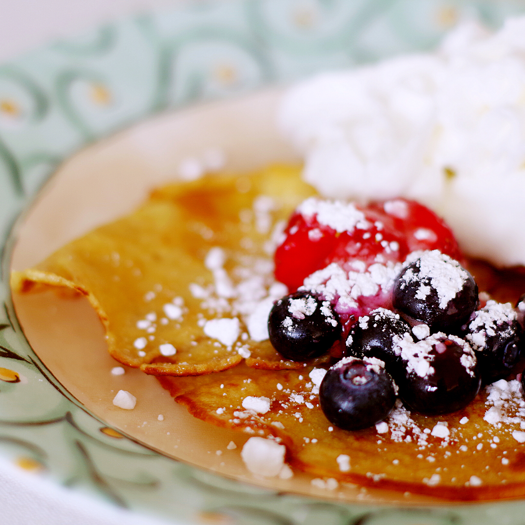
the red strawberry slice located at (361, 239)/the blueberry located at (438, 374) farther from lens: red strawberry slice
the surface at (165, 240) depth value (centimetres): 18
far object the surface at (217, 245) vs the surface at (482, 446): surface at (217, 245)
